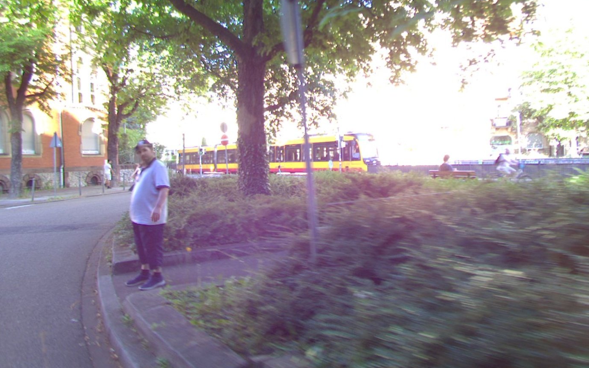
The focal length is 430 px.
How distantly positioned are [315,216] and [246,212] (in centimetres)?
112

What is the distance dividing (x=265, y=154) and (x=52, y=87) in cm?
1700

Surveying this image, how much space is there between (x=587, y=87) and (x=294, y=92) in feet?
94.5

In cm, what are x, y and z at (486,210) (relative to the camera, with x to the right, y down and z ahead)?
(155, 21, 336)

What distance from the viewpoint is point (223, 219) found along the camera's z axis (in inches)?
264

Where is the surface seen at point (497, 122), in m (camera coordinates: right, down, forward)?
(24.99, -7.34, 50.66)

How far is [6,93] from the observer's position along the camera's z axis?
20398 millimetres

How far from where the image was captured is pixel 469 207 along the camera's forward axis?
143 inches

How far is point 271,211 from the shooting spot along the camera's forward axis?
7075 millimetres

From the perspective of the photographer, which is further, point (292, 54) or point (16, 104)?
point (16, 104)

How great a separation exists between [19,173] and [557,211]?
23459mm

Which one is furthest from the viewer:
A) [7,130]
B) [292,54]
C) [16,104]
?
[7,130]

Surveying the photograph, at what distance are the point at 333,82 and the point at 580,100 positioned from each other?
2577cm

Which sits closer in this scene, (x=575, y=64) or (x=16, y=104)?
(x=16, y=104)

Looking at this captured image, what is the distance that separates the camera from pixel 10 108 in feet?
67.5

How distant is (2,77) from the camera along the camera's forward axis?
17258mm

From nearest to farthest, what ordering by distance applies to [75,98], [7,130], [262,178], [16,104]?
1. [262,178]
2. [16,104]
3. [7,130]
4. [75,98]

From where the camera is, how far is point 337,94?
62.6ft

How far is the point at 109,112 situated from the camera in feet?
102

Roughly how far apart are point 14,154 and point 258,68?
1651 centimetres

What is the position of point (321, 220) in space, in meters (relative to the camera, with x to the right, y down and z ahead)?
(0.45, 0.59, 7.10)

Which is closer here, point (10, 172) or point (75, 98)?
point (10, 172)

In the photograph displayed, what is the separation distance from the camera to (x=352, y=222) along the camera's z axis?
720 cm
